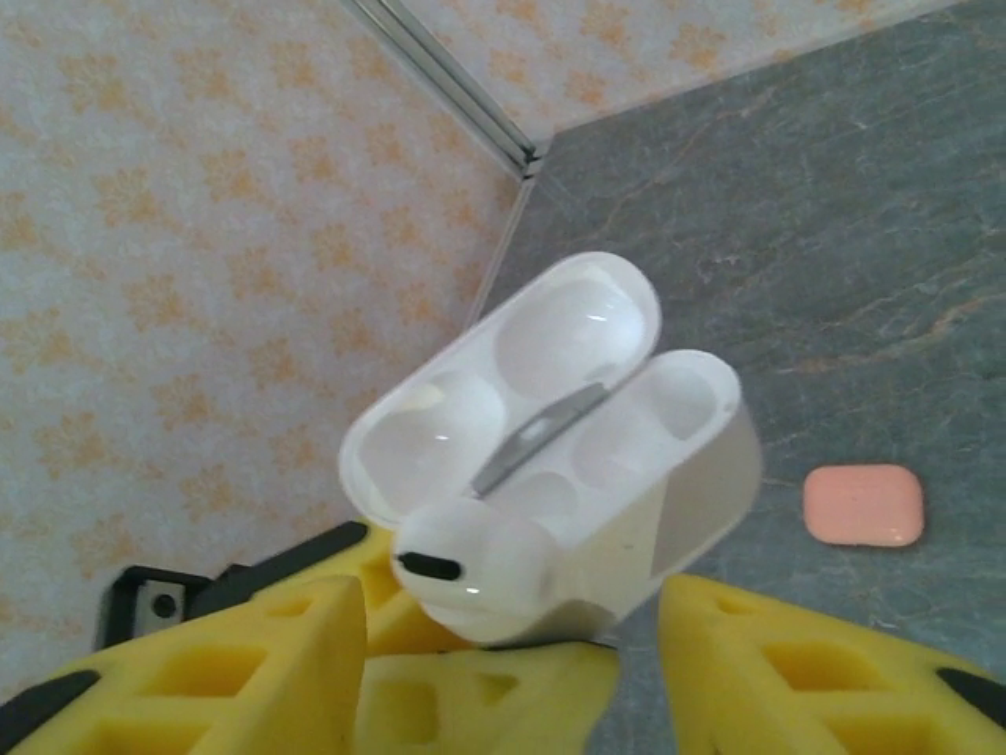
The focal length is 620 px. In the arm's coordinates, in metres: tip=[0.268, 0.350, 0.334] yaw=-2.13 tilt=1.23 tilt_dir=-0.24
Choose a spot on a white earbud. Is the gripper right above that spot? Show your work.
White earbud: at (472, 567)
Spot straight below the gripper: (511, 603)
Gap right in the picture ≈ 0.002 m
Gap up in the picture ≈ 0.002 m
Picture right, in the arm's axes = (cos(yaw), sin(yaw)) = (cos(-2.13), sin(-2.13)) = (-0.531, -0.848)
Picture up, in the arm's axes = (-sin(yaw), cos(yaw)) = (0.848, -0.531)
Move = gap right · picture right + gap up · picture up = 0.002 · (-0.531, -0.848) + 0.002 · (0.848, -0.531) = (0.001, -0.003) m
New position = tip + move = (0.268, 0.350) + (0.001, -0.003) = (0.269, 0.347) m
Distance to move = √(0.001² + (-0.003)²) = 0.003 m
Lined up (within 0.02 m)? 0.003 < 0.02, so yes
